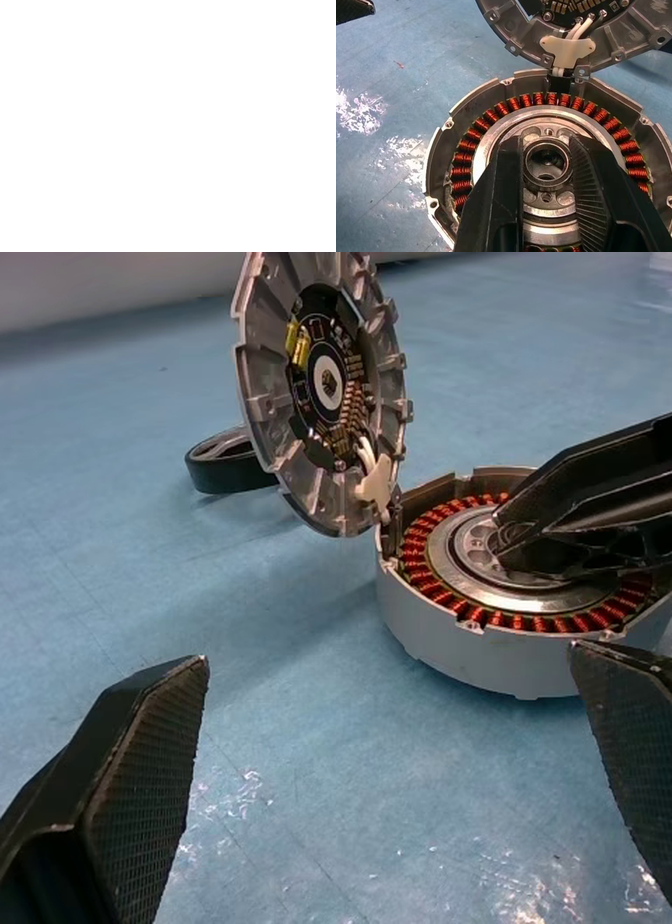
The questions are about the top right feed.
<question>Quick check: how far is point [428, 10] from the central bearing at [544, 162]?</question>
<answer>about 17.6 centimeters</answer>
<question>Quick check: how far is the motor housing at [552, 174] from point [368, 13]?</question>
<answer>about 12.1 centimeters</answer>
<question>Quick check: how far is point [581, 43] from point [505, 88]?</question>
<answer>about 4.1 centimeters</answer>
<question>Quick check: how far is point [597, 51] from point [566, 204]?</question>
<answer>about 6.7 centimeters</answer>
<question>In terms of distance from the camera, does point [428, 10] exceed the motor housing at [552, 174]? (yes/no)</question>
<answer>yes</answer>
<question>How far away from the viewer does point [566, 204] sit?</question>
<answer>about 9.6 centimeters</answer>
